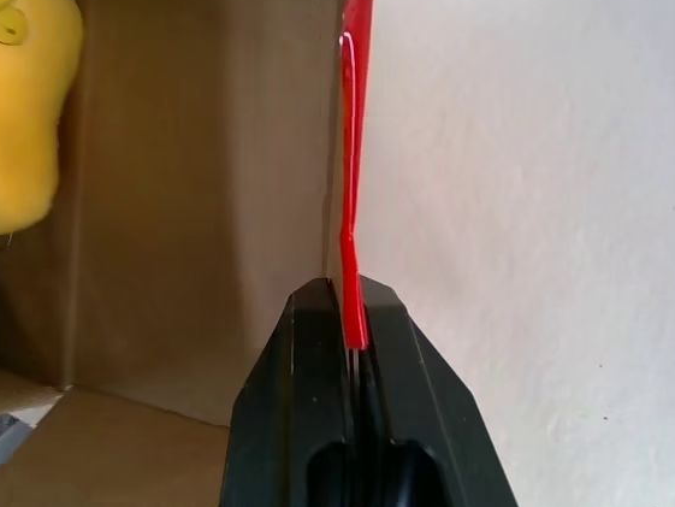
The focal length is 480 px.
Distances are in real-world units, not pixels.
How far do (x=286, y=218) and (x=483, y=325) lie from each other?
0.216 ft

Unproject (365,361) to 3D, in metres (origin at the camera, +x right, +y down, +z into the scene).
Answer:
(0.004, 0.015, 0.068)

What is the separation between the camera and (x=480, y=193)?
14.2 centimetres

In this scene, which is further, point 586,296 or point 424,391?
point 586,296

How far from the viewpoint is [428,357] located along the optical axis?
6.9cm

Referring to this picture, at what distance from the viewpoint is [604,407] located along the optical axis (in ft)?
0.44

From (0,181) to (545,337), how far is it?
0.17m

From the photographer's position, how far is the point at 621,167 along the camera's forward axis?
13.2 centimetres

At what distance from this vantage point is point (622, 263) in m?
0.13

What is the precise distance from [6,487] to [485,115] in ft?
0.54

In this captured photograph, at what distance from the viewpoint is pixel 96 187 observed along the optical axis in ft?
0.55

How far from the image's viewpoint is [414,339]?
71 mm

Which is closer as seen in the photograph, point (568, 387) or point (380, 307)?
point (380, 307)

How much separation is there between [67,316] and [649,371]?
186mm

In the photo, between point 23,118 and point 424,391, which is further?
point 23,118

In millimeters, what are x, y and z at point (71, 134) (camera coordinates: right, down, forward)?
(-96, -43, 168)

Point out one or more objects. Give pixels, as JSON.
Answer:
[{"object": "red tape", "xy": [354, 143]}]

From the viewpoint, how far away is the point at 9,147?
0.462 feet
